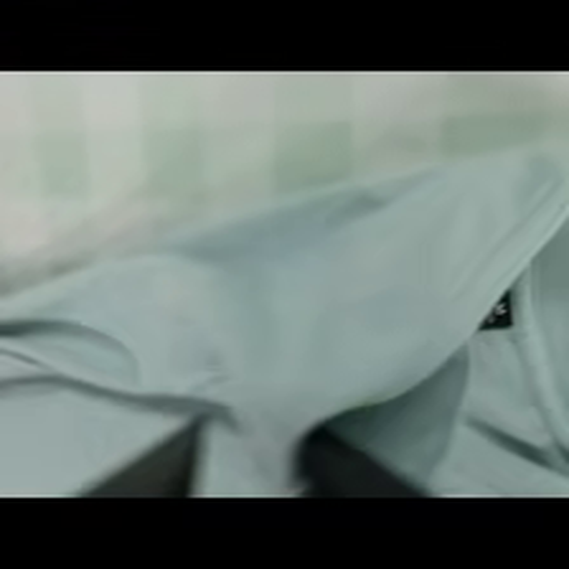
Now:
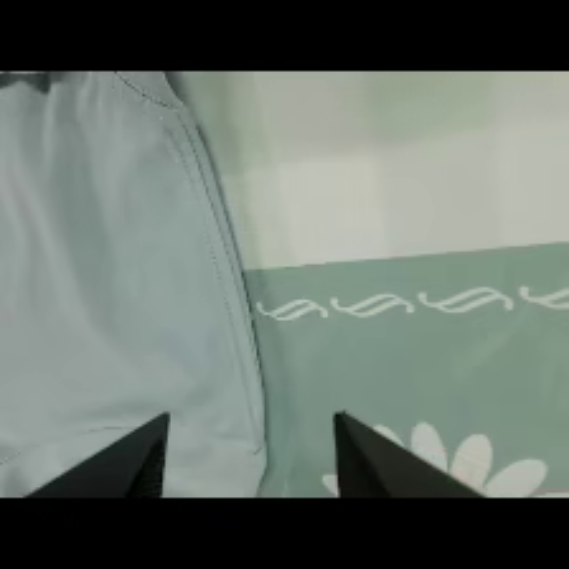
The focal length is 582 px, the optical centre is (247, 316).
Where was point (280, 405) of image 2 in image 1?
out of view
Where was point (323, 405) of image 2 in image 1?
out of view
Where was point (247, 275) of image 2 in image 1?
out of view
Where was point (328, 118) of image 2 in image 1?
out of view
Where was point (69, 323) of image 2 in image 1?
out of view
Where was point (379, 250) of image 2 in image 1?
out of view
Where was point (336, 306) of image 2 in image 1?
out of view
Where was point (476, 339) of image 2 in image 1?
out of view
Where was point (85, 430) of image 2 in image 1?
out of view
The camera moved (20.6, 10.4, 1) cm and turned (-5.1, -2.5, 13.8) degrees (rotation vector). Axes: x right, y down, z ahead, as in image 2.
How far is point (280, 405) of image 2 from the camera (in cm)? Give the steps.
In image 1: out of view, so can't triangulate
Depth by eye: about 29.3 cm
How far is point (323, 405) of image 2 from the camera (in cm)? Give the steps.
In image 1: out of view, so can't triangulate
Depth by eye: about 28.1 cm
